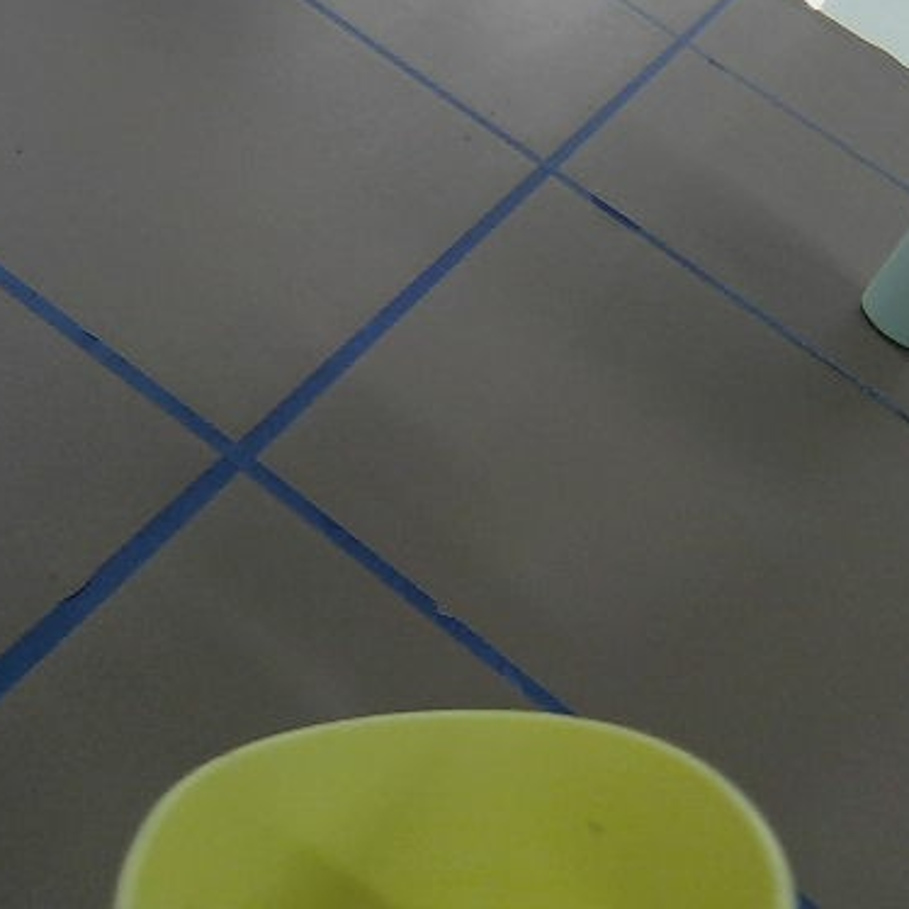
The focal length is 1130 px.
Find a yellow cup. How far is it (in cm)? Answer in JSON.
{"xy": [433, 810], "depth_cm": 16.5}
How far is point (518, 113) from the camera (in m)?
0.828
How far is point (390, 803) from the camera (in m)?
0.163
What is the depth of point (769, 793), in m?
0.463
